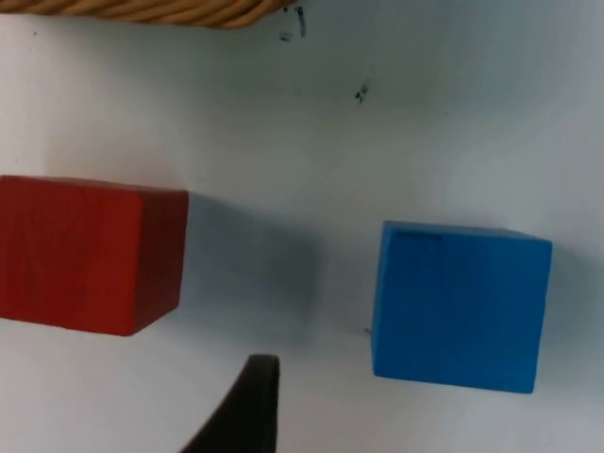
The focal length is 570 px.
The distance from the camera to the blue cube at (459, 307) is 17.8cm.
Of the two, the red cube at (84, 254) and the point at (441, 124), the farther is the point at (441, 124).
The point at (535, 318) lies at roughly 17.6cm from the camera.
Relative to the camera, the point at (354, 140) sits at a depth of 22.6cm.
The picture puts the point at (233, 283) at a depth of 23.7cm.
